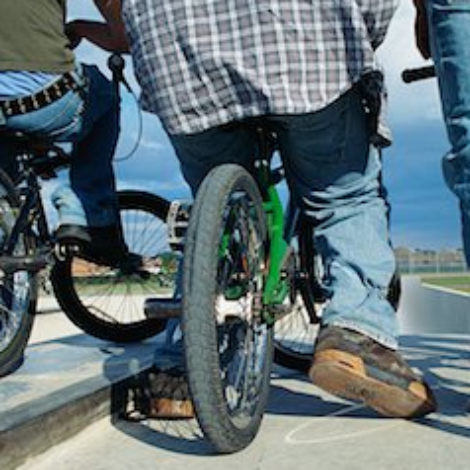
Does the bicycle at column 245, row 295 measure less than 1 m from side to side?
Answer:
Yes
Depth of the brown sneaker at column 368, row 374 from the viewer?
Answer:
1.49 m
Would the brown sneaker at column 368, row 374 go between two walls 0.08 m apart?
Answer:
No
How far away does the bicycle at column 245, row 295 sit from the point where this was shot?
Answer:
1.58 m
